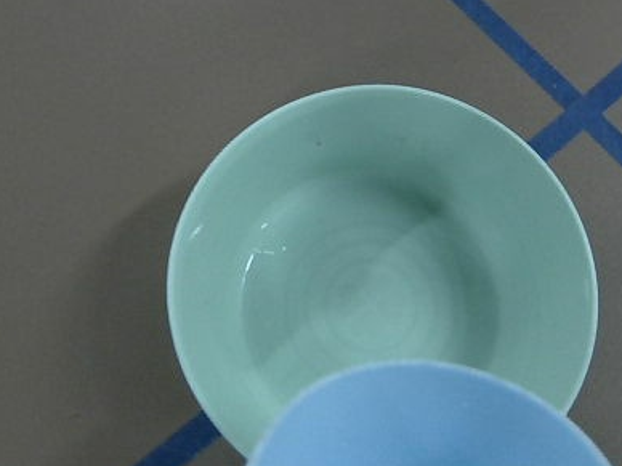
Along the camera's viewing axis, the spot at column 587, row 42 is two hundred eighty-one millimetres out.
Out of the spot at column 568, row 95 and the bowl at column 225, row 257, closest to the camera is the bowl at column 225, row 257.
The distance of the spot at column 587, row 42 from the bowl at column 225, row 257 is about one hundred sixty-five millimetres.
From the lens, the spot at column 281, row 425 is about one hundred forty-two millimetres away.
